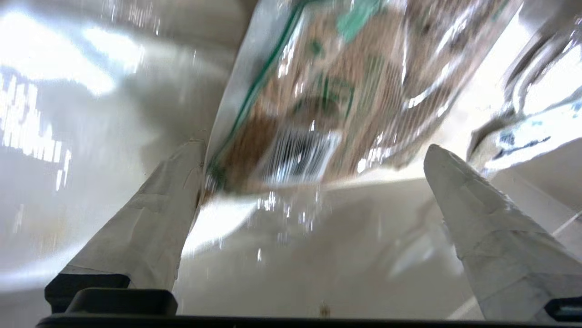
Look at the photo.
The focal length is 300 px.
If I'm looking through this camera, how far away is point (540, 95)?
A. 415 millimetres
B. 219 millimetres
A. 415 millimetres
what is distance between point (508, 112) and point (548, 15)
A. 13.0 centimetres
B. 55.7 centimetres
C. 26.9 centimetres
A. 13.0 centimetres
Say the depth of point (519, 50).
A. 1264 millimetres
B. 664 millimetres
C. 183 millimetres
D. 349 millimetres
D. 349 millimetres
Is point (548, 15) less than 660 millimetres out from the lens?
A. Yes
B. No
A. Yes
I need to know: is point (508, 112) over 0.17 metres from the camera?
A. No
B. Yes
B. Yes
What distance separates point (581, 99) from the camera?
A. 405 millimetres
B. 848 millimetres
A. 405 millimetres
